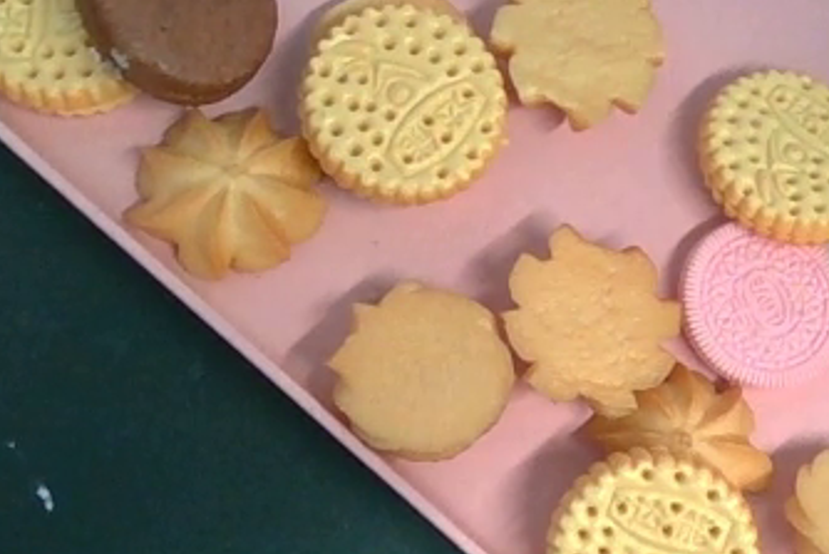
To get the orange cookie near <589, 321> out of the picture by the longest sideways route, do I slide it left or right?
left
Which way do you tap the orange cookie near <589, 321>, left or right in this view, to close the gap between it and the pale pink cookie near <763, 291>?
right
